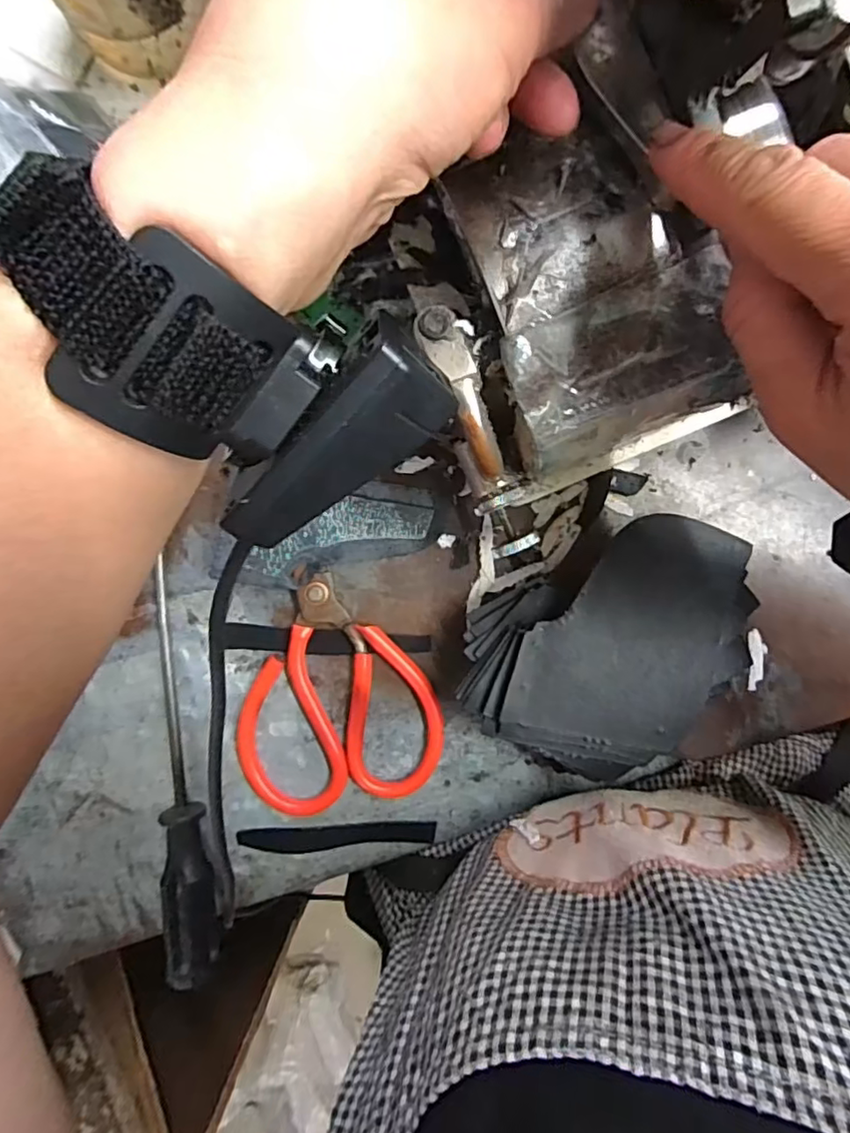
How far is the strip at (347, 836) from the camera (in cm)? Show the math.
Opposite edges: (239, 843), (436, 833)
Real size ≈ 11.0 cm
Size in the image = √((436 − 239)² + (843 − 833)²) = 197 px
Focal length ≈ 590 px
Distance from the camera = focal length × real size / size in the image = 590 × 11.0 / 197 = 32.9 cm
